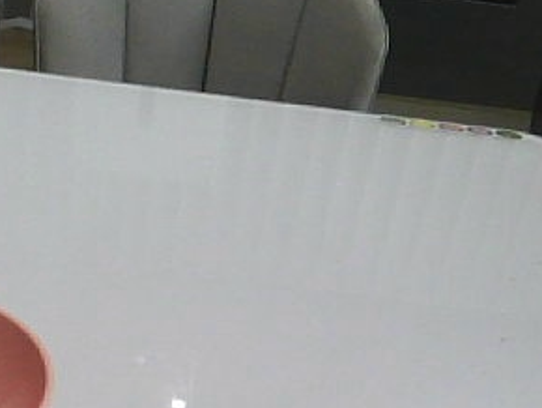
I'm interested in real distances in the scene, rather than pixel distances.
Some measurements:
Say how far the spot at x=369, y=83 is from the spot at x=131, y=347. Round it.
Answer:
83 centimeters
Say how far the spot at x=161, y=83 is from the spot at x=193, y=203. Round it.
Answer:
70 centimeters
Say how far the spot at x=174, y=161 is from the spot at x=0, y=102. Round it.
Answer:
18 centimeters
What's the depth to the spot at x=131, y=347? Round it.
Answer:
47 centimeters
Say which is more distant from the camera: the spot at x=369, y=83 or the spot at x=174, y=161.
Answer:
the spot at x=369, y=83
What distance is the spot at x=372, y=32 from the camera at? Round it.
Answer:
124 centimeters
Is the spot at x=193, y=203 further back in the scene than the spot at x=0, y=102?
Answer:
no
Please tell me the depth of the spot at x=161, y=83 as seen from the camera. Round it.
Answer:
133 centimeters
